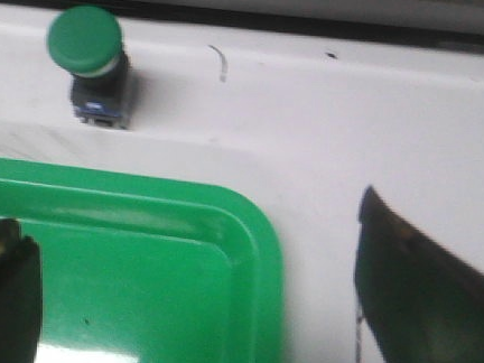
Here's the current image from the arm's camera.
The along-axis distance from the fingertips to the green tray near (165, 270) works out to 14.3cm.
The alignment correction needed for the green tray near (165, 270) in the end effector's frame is 1.3cm to the left and 11.3cm down.
